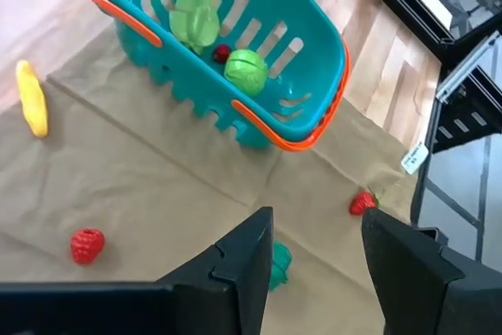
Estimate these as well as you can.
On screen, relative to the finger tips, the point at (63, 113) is higher.
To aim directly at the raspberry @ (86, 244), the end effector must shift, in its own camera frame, down.
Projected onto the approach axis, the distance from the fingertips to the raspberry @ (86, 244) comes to 102 mm.
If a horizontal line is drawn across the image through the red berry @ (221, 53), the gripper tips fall below it.
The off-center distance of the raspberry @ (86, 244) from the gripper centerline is 173 mm left.
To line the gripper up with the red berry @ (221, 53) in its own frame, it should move 97 mm left and 64 mm up.
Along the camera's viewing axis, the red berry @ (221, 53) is 347 mm out.
